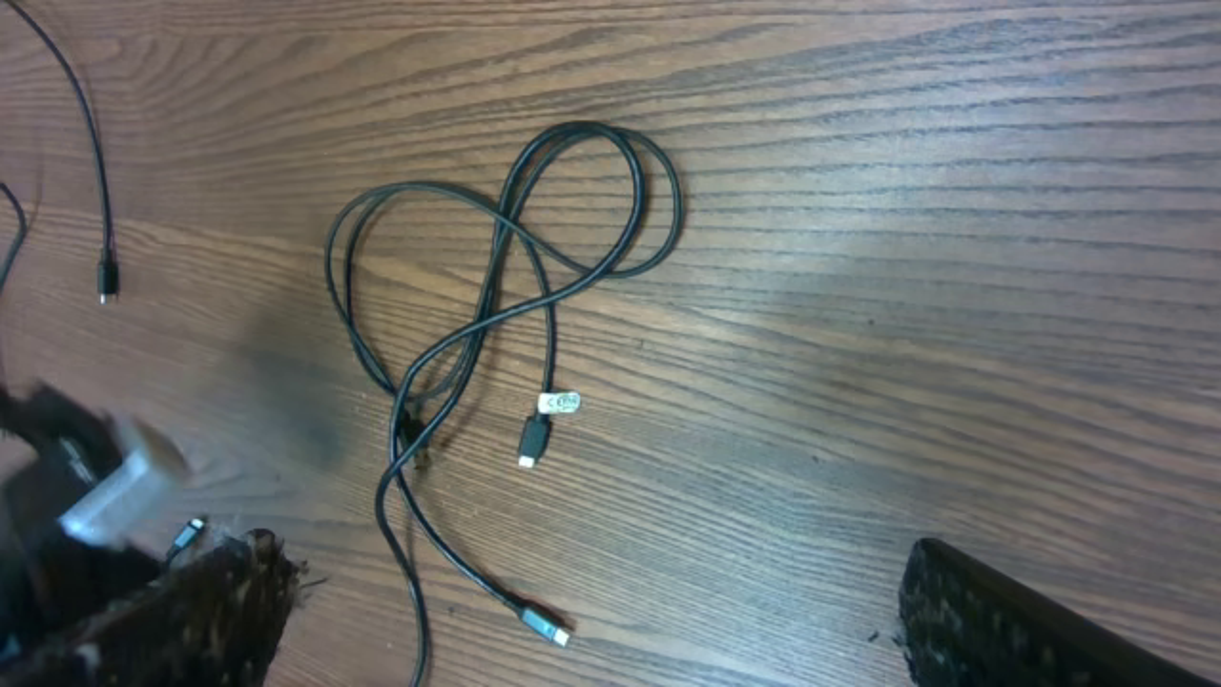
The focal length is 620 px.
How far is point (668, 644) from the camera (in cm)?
30.6
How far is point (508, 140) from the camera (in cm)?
30.6
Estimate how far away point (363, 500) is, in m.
0.383
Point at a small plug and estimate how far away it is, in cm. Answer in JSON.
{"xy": [537, 432], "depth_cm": 31.6}
